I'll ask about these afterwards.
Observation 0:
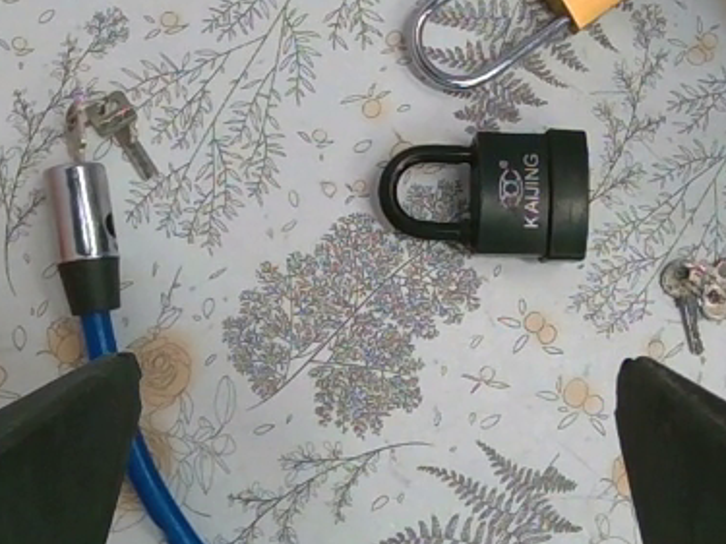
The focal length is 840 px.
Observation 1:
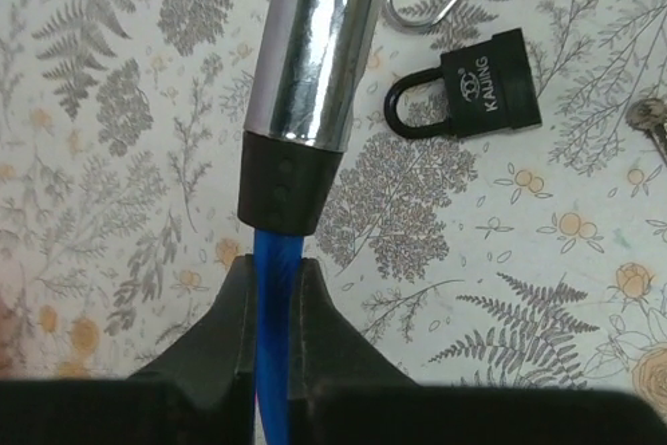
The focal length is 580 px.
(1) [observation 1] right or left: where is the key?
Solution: Right
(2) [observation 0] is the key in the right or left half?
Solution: Left
